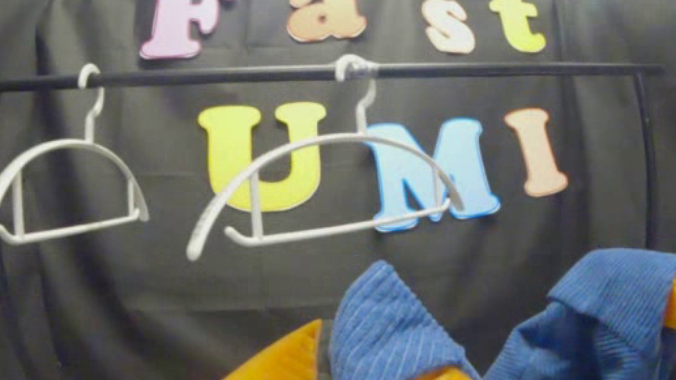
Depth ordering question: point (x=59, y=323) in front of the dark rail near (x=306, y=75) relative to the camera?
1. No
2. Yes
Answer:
1. No
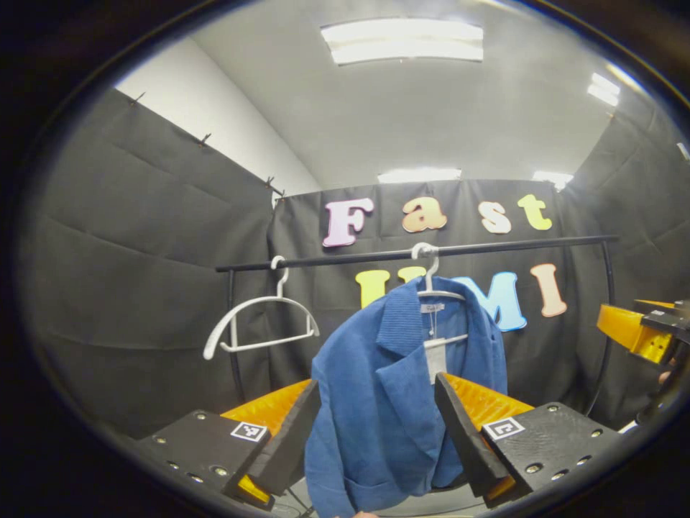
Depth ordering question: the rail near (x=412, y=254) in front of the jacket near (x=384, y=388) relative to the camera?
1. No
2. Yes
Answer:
1. No
